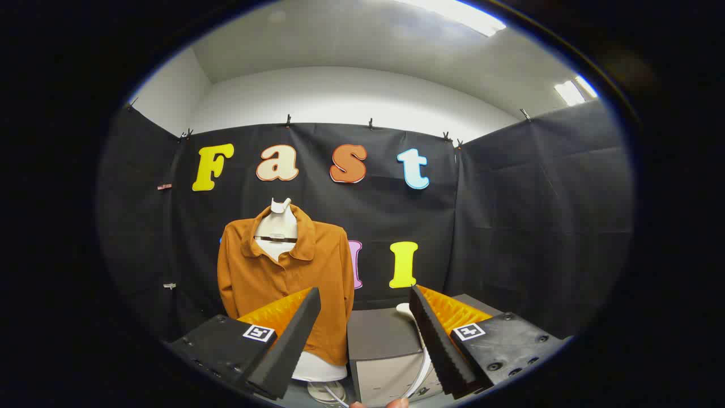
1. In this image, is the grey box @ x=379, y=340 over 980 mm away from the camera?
No.
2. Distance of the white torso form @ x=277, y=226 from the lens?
490 mm or so.
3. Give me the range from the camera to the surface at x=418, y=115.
About 1162 mm.
